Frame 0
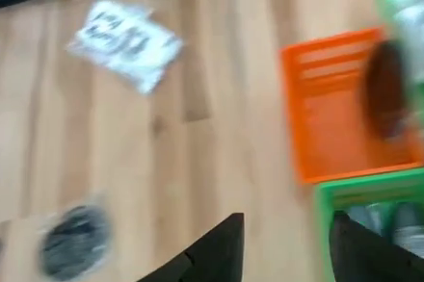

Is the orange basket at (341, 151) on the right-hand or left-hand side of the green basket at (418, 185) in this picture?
left
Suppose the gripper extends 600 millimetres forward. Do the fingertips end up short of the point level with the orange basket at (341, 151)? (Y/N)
N
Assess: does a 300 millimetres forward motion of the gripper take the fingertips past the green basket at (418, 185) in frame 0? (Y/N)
Y
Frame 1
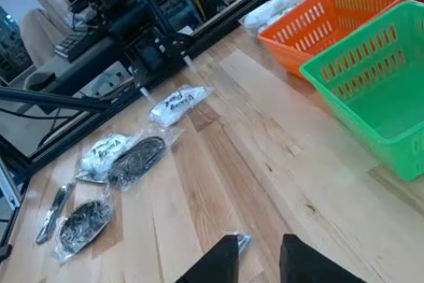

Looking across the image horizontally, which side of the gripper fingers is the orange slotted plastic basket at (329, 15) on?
right
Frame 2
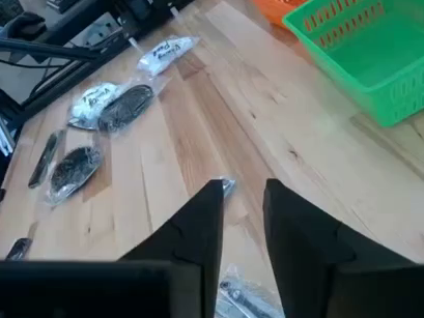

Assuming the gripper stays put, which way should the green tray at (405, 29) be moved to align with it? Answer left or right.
left
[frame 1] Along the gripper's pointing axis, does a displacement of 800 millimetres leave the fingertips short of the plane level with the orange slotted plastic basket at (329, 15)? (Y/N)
N
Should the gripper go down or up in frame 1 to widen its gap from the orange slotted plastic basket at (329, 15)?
down
